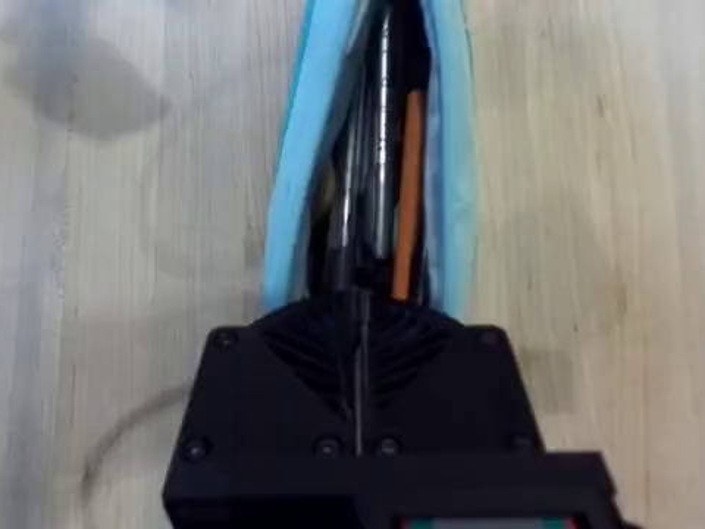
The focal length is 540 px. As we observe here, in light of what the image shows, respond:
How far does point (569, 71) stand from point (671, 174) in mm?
78

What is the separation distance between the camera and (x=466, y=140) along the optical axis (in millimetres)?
217

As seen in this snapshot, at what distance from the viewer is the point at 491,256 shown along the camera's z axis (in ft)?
0.92

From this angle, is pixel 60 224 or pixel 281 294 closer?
pixel 281 294

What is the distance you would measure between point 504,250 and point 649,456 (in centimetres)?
12.4

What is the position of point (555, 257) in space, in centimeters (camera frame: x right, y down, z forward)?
(10.6, -0.3, 28.0)

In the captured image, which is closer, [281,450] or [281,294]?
[281,450]

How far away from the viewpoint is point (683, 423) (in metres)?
0.27

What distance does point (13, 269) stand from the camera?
0.901 ft

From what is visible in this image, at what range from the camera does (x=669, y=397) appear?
0.27 meters

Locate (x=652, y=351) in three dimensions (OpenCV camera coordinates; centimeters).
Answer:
(15.3, 4.5, 27.5)

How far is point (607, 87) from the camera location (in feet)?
0.96

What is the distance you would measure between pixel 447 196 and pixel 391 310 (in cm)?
6.6

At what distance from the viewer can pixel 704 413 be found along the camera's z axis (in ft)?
0.89

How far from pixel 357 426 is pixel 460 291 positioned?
0.10 metres

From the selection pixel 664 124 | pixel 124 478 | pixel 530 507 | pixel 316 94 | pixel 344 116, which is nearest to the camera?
pixel 530 507

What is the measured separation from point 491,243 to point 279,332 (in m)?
0.15

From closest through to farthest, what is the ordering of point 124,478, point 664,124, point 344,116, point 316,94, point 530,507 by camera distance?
point 530,507 < point 316,94 < point 344,116 < point 124,478 < point 664,124

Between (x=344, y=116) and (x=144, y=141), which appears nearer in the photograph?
(x=344, y=116)

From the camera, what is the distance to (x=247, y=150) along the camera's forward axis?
0.933 ft

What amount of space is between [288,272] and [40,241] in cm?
14.8

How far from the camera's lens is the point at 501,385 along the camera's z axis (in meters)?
0.15

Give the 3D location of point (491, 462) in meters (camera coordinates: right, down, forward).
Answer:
(0.029, 0.041, 0.111)
